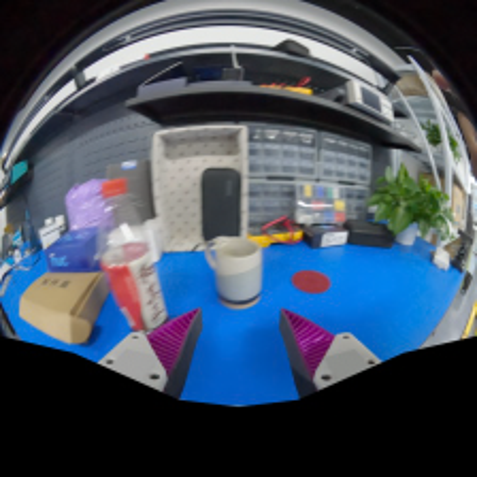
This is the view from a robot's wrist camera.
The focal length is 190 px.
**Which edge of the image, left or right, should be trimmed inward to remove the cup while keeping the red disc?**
left

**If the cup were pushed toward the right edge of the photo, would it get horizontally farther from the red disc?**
no

